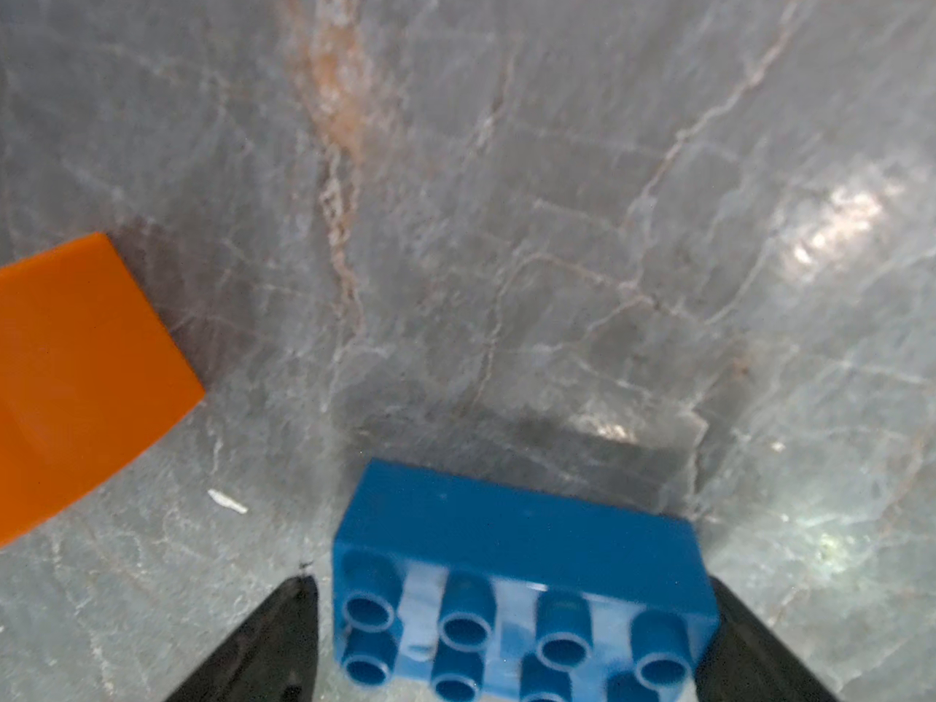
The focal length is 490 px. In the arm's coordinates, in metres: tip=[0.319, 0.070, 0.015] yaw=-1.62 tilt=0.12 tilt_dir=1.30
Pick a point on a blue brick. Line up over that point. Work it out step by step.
Blue brick: pixel (521, 537)
Spot straight below the gripper: (506, 603)
Offset right in the image ≈ 0.002 m
Offset up in the image ≈ 0.019 m
Image right, in the arm's axes = (cos(yaw), sin(yaw)) = (cos(-1.62), sin(-1.62)) = (-0.049, -0.999)
Image up, in the arm's axes = (-sin(yaw), cos(yaw)) = (0.999, -0.049)
Move = offset right × image right + offset up × image up = 0.002 × (-0.049, -0.999) + 0.019 × (0.999, -0.049) = (0.019, -0.003) m
Goal = tip + move = (0.319, 0.070) + (0.019, -0.003) = (0.338, 0.067) m
Distance to move = √(0.019² + (-0.003)²) = 0.019 m
Lined up before the move (within 0.02 m)? 0.019 < 0.02, so yes
